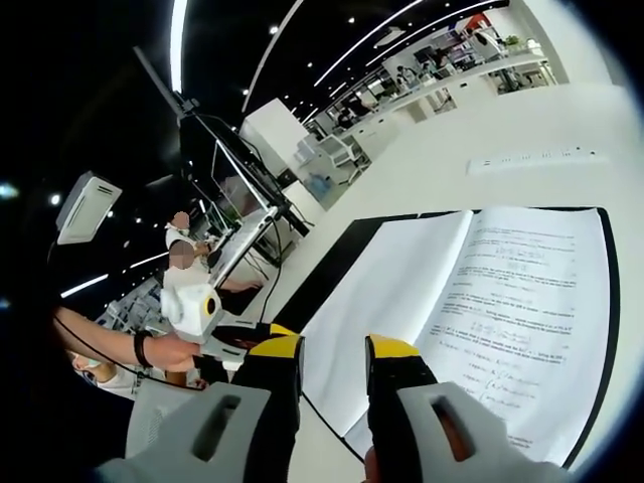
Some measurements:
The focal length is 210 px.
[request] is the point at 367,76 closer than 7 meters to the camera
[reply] Yes
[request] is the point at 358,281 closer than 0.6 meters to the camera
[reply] Yes
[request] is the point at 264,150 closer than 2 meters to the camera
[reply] No
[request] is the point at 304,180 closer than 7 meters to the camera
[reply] Yes
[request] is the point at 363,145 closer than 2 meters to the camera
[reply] No
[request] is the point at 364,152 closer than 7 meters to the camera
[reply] Yes
